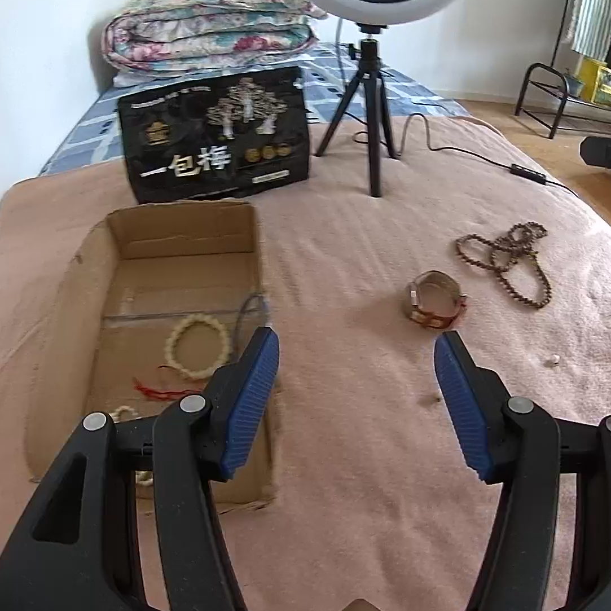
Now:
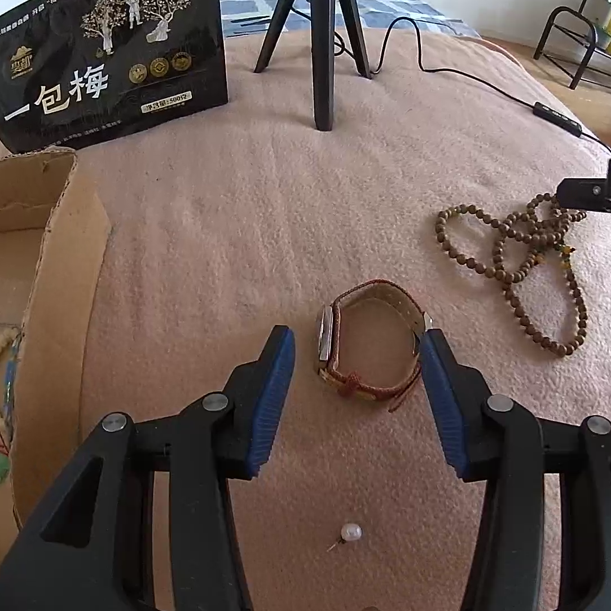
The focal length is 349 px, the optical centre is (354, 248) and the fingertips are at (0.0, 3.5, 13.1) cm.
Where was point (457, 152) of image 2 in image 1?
[462, 205]
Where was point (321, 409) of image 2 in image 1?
[413, 334]
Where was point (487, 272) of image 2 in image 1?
[487, 267]
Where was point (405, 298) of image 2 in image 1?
[448, 279]
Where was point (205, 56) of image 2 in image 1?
[298, 147]
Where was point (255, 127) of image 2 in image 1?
[334, 195]
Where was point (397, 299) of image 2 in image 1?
[443, 281]
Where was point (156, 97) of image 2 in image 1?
[264, 173]
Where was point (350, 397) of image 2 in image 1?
[427, 327]
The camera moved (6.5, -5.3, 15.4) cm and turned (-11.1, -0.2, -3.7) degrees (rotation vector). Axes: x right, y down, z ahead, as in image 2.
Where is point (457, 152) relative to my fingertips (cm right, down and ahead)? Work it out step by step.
Same point in image 1: (462, 205)
Lens distortion: small
With the camera's turn undone = (462, 205) rotated by (11.1, 0.2, 3.7) degrees = (473, 141)
Parallax in x = 473 - 457 = 16 px
Pixels from centre = 473 - 354 = 119 px
Depth = (focal length * move right - pixels from centre * move ahead) / parallax = (349 * 6.5 - 119 * 15.4) / 16 = (2268.5 - 1832.6) / 16 = 435.9 / 16 = 27.2 cm
Right of the camera ~ 8.6 cm
Down from the camera ~ -7.9 cm
Offset = (right, down, depth) - fingertips = (8.6, -7.9, 27.2) - (0.0, 3.5, 13.1) = (8.6, -11.4, 14.1) cm
Between the fingers? no
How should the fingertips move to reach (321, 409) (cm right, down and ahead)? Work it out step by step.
Same point in image 1: (413, 334)
Lens distortion: large, but it mostly cancels out here
With the camera's turn undone = (413, 334) rotated by (11.1, 0.2, 3.7) degrees = (409, 268)
Parallax in y = 268 - 409 = -141 px
Pixels from centre = 268 - 248 = 20 px
Depth = (focal length * move down - pixels from centre * move ahead) / parallax = (349 * (-5.3) - 20 * 15.4) / (-141) = (-1849.7 - 308) / (-141) = -2157.7 / (-141) = 15.3 cm
Right of the camera ~ -1.5 cm
Down from the camera ~ 7.7 cm
Offset = (right, down, depth) - fingertips = (-1.5, 7.7, 15.3) - (0.0, 3.5, 13.1) = (-1.5, 4.2, 2.2) cm
Between the fingers? no
